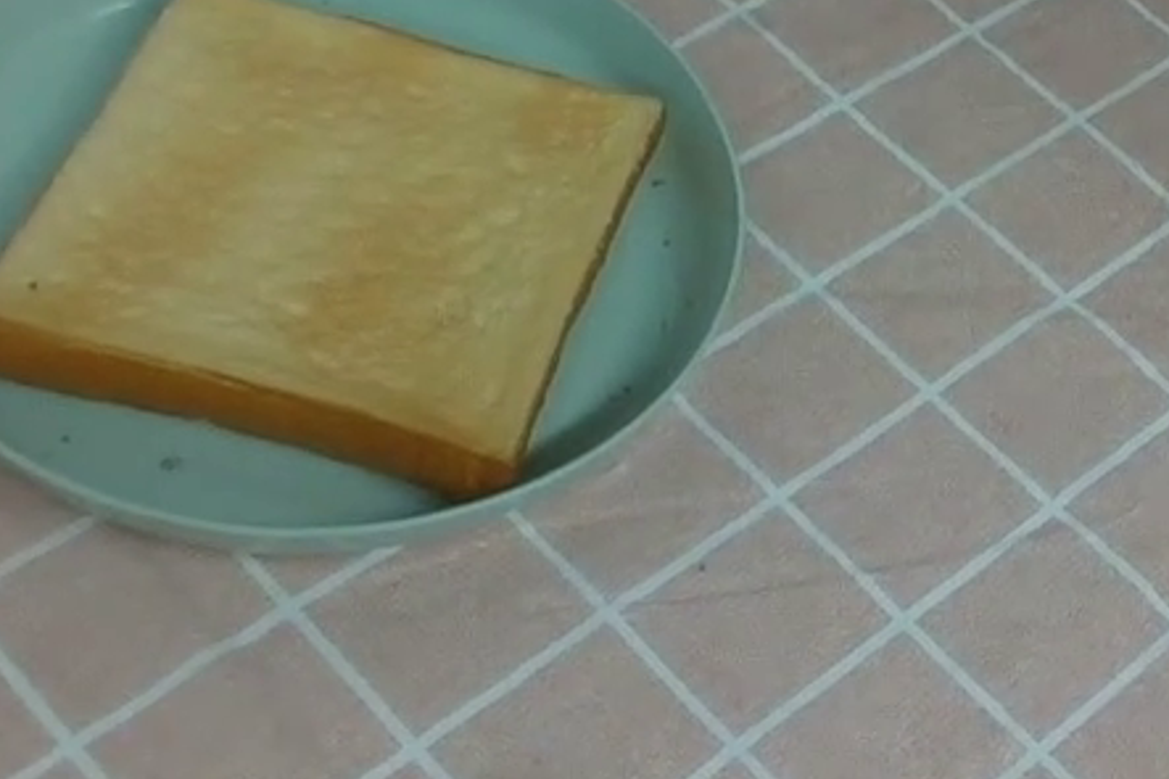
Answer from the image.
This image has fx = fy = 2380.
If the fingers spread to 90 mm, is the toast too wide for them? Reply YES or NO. YES.
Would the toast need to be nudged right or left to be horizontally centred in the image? right
